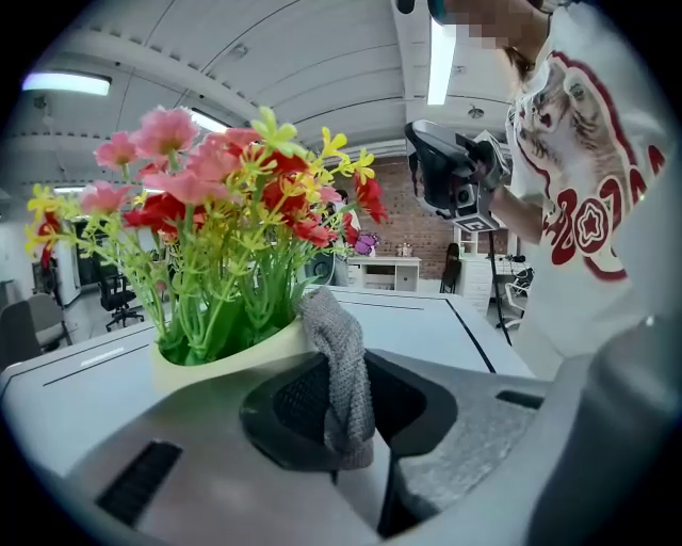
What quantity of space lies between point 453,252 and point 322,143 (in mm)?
3077

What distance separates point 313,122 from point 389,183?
5.449 feet

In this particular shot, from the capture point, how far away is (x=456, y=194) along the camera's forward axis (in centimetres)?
20.3

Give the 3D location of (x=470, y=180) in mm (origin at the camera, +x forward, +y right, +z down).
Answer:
(189, 194, -137)

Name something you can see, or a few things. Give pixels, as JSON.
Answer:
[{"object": "grey knitted cloth", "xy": [342, 373]}, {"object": "cream flower pot", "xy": [212, 367]}]

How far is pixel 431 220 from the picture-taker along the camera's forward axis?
8.227ft

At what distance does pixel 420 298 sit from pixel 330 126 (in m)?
3.066

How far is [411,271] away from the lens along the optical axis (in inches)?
95.86

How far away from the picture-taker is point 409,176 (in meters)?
2.491

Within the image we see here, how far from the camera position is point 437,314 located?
285mm

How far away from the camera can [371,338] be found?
221mm

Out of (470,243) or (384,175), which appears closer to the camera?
(470,243)

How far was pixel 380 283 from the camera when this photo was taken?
277.3 centimetres

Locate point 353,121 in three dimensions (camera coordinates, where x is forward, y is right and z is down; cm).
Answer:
(201.9, 16.2, -238.9)

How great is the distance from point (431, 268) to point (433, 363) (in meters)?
2.873

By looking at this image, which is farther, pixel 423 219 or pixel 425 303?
pixel 423 219

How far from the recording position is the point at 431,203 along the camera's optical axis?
218mm

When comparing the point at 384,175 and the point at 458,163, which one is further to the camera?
the point at 384,175
